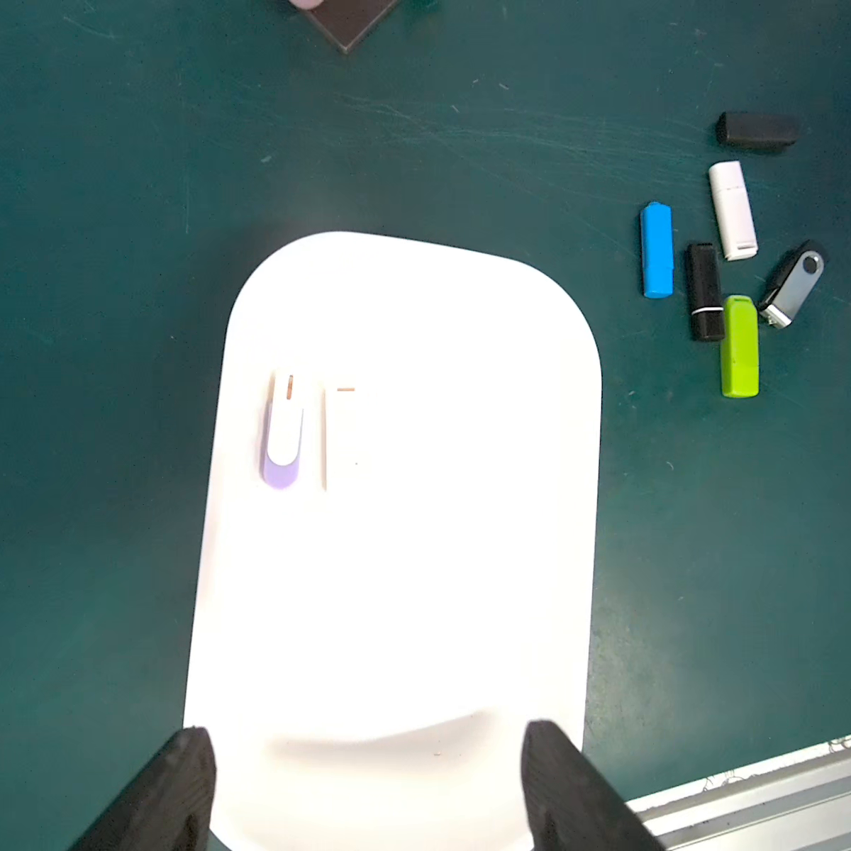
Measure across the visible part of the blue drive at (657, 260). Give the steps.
Real span ≈ 5.4 cm
Endpoints: (655, 201), (659, 297)
Span in pixels = √((659 - 655)² + (297 - 201)²) = 96 px
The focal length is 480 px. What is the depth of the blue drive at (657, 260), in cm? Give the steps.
Depth = focal length × real span / span in pixels = 480 × 5.4 / 96 = 27.0 cm
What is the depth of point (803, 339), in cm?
30.1
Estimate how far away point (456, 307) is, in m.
0.228
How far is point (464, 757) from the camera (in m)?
0.253
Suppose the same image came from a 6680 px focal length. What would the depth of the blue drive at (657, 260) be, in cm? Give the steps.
Depth = focal length × real span / span in pixels = 6680 × 5.4 / 96 = 375.8 cm
